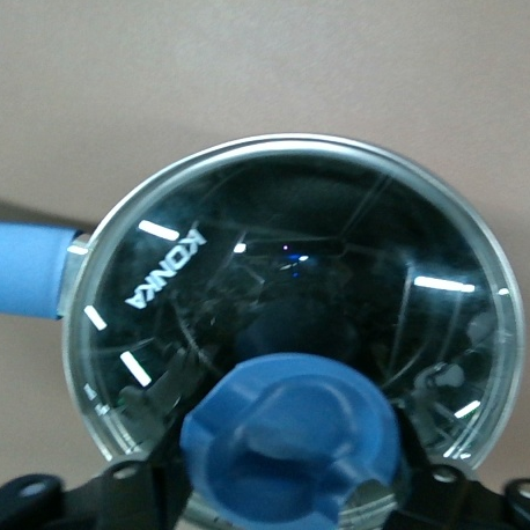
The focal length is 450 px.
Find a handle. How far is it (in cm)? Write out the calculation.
Position in the image: (7, 266)
Opposite edges: (5, 313), (14, 223)
Apparent size = √((14 − 5)² + (313 − 223)²) = 90 px
Physical size ≈ 3.5 cm
Distance from the camera = focal length × physical size / apparent size = 450 × 3.5 / 90 = 17.5 cm
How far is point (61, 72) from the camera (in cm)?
22.2
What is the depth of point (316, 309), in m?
0.172
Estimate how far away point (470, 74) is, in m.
0.226
